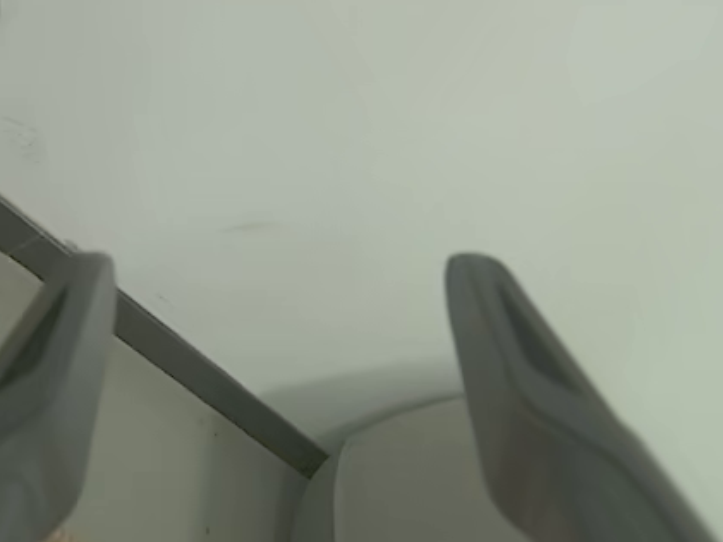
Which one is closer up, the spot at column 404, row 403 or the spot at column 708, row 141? The spot at column 708, row 141
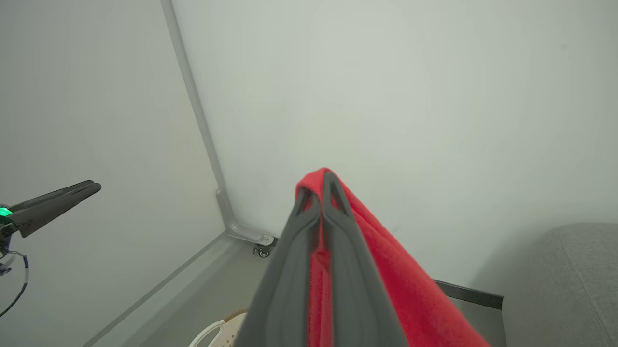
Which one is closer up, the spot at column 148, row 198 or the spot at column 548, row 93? The spot at column 548, row 93
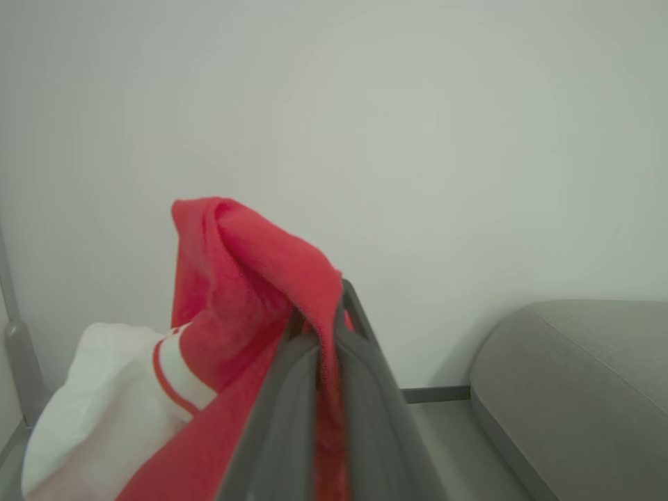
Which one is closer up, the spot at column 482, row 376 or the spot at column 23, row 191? The spot at column 23, row 191
